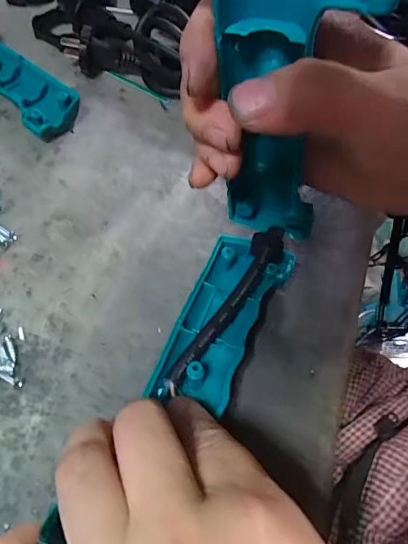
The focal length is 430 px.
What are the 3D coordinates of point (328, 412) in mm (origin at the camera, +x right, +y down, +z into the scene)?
(60, 68, 207)

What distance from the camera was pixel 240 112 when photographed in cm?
13.9

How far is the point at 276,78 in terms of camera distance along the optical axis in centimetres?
13.7

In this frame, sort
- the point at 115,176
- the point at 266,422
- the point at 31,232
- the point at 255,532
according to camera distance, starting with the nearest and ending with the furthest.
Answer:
the point at 255,532, the point at 266,422, the point at 31,232, the point at 115,176

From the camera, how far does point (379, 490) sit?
26.1 cm

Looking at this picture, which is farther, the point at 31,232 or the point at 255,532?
the point at 31,232

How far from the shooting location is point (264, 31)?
14.8 cm

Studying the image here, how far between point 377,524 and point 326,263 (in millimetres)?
153

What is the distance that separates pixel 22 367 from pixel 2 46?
9.98 inches

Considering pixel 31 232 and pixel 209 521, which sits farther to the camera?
pixel 31 232

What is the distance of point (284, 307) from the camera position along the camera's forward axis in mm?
237

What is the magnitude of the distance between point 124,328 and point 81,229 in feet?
0.241

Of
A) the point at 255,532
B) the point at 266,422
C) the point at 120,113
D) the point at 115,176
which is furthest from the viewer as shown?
the point at 120,113

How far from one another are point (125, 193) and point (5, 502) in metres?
0.181

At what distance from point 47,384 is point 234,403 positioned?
90 mm

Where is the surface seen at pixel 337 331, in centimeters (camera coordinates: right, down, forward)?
(7.2, 3.2, 23.0)

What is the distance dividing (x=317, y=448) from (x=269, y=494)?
0.098 metres

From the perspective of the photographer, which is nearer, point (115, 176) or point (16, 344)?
point (16, 344)

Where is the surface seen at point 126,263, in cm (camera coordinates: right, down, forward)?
(-4.5, -0.5, 24.8)

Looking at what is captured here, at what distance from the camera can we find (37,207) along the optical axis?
0.267 m

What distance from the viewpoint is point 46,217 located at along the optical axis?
0.865ft

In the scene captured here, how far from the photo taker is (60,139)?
0.303m

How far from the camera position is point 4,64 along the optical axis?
32.6cm
